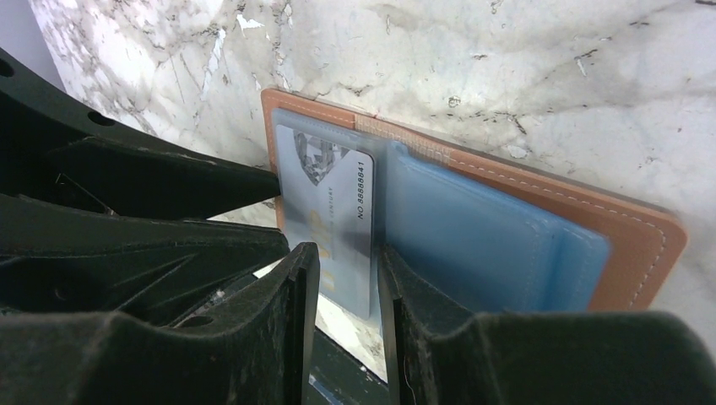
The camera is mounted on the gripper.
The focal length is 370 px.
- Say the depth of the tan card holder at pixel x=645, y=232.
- It's 8.6 cm away.
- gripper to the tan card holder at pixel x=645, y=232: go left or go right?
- The answer is right.
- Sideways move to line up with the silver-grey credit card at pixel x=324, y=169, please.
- Roughly 0.9 cm left for the silver-grey credit card at pixel x=324, y=169.
